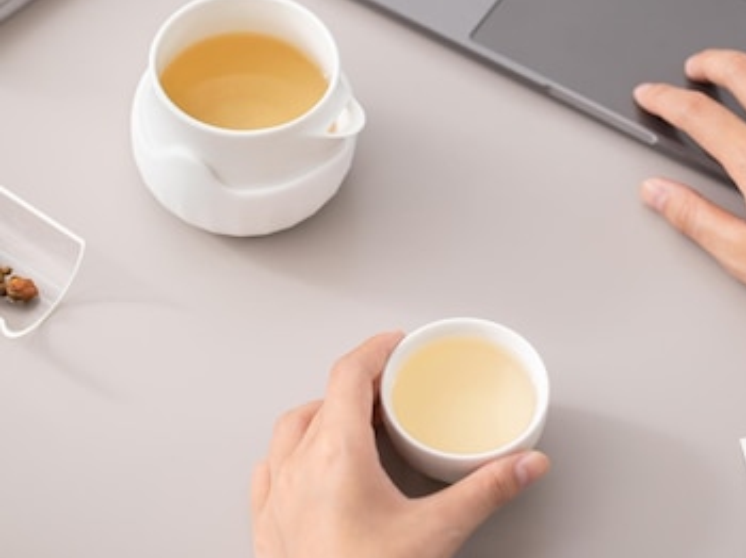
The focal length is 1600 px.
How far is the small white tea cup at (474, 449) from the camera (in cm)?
83.4
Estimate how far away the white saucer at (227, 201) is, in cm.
88.4
